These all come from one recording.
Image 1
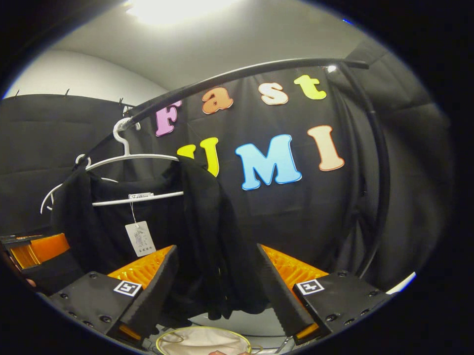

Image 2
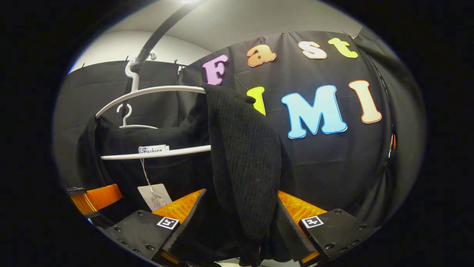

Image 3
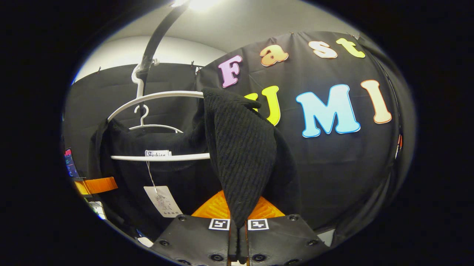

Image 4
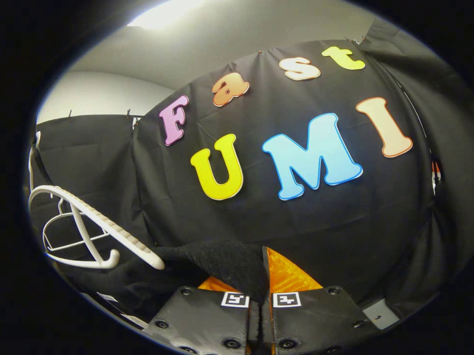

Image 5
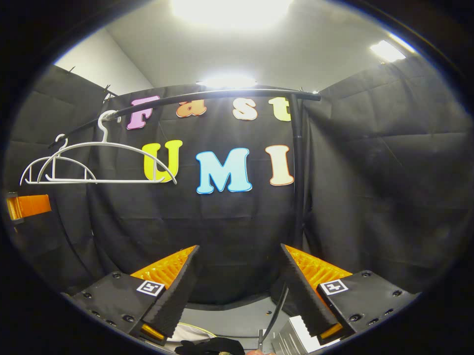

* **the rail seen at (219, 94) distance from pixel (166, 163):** 80 centimeters.
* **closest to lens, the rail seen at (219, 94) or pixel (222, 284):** The rail seen at (219, 94).
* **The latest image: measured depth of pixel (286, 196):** 94 centimeters.
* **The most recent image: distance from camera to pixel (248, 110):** 106 centimeters.
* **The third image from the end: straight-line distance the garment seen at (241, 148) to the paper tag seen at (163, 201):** 18 centimeters.
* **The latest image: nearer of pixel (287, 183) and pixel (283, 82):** Pixel (287, 183).
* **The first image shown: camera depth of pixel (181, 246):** 31 centimeters.
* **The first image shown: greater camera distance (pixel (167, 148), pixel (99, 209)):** Pixel (167, 148).
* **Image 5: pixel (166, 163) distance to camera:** 94 centimeters.
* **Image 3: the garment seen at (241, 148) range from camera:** 9 centimeters.
